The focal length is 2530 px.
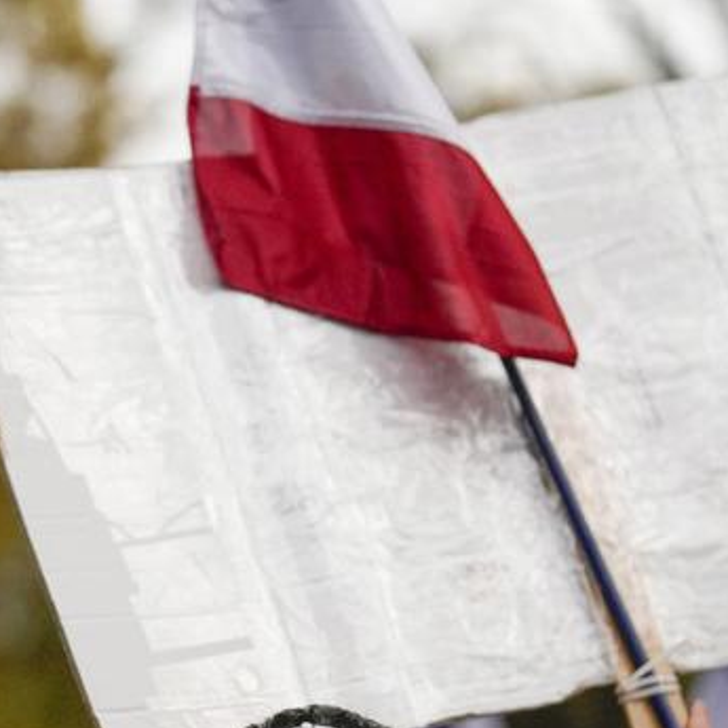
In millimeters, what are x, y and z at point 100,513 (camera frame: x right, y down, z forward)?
(-319, 181, 3074)

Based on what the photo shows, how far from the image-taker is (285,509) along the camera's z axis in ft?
10.6

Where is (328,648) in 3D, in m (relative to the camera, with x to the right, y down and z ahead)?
(-0.04, 0.35, 3.10)

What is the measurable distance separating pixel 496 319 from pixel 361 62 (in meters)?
0.43

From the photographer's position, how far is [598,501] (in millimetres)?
3291

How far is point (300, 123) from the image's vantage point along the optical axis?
11.6ft

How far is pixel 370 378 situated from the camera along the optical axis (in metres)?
3.39

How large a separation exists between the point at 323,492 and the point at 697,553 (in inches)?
19.5

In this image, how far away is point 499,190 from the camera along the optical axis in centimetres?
358

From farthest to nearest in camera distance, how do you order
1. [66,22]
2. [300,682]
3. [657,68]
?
[66,22] > [657,68] > [300,682]

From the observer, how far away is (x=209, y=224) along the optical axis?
3410 mm

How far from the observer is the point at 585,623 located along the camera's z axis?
320 cm

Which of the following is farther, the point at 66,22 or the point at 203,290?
the point at 66,22

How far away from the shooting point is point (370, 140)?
348cm

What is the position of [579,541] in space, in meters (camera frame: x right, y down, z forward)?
(0.28, 0.23, 3.24)

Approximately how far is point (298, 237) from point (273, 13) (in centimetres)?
36

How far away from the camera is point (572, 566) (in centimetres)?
324

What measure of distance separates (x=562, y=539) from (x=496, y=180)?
0.58m

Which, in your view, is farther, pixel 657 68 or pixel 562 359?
pixel 657 68

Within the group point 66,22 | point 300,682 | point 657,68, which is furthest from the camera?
point 66,22

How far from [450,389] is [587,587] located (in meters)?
0.34

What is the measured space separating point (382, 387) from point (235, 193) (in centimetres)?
34
